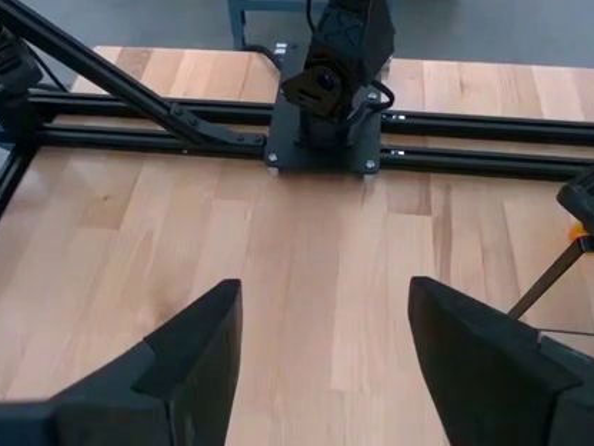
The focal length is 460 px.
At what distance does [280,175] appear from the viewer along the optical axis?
1.720 ft

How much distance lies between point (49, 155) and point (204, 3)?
1.887m

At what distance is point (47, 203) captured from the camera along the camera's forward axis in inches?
20.12

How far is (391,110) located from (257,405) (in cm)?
36.4

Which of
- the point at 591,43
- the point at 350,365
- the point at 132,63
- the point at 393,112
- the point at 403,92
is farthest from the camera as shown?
the point at 591,43

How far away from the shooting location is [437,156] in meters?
0.514

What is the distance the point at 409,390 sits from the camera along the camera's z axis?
0.396 metres

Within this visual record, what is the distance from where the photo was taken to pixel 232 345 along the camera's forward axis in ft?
0.287

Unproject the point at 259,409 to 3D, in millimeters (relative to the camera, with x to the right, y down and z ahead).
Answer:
(-32, 158, 391)

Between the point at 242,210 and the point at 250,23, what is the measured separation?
1.751 metres

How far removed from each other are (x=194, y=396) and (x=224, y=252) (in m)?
0.411

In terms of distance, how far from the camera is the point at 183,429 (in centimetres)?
6.1

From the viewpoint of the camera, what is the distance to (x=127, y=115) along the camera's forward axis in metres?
0.569

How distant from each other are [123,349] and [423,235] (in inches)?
12.34

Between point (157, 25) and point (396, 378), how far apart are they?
2.119 meters

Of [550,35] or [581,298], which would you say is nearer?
[581,298]

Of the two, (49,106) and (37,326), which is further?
(49,106)

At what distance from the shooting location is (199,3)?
217.6 cm

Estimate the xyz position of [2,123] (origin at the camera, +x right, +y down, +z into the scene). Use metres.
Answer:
(-0.345, -0.116, 0.523)

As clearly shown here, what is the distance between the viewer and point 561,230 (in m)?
0.477

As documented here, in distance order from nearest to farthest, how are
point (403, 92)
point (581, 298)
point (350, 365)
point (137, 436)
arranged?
1. point (137, 436)
2. point (350, 365)
3. point (581, 298)
4. point (403, 92)

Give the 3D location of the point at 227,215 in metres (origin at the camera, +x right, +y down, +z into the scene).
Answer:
(-0.075, -0.009, 0.497)

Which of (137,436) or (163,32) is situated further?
(163,32)
